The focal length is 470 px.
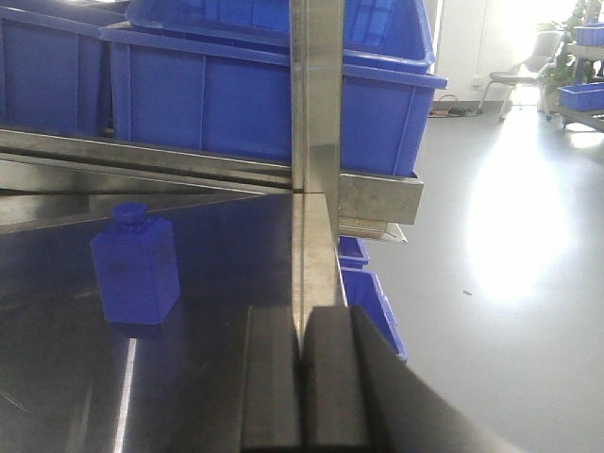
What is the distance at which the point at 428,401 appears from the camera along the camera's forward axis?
7.6 cm

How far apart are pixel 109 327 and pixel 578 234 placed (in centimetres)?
254.6

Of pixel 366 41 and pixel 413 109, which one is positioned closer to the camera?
pixel 413 109

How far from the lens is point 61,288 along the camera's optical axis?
408 mm

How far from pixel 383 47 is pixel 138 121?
0.504 m

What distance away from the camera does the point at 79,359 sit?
32.5 centimetres

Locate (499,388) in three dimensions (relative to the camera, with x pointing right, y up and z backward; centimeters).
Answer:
(55.7, -50.6, -133.1)

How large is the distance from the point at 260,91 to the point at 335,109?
0.403 feet

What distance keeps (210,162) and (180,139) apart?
6.1cm

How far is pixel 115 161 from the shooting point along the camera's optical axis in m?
0.653

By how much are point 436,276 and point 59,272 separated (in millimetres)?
1670

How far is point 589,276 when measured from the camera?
1.976 m

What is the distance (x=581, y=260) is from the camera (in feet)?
6.951

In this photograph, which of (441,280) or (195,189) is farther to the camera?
(441,280)

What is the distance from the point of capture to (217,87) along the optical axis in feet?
2.114

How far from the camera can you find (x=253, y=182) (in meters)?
0.662

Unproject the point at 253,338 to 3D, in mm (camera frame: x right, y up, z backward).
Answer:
(-10, -27, -97)

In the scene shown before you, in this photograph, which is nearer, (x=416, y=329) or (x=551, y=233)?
(x=416, y=329)

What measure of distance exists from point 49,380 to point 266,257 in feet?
0.707

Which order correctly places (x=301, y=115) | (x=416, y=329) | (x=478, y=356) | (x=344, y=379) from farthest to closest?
1. (x=416, y=329)
2. (x=478, y=356)
3. (x=301, y=115)
4. (x=344, y=379)

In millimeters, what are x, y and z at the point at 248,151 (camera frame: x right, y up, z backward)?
(-78, 85, -679)

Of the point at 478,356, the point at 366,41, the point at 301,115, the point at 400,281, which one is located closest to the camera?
the point at 301,115

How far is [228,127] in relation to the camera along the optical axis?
0.667 meters
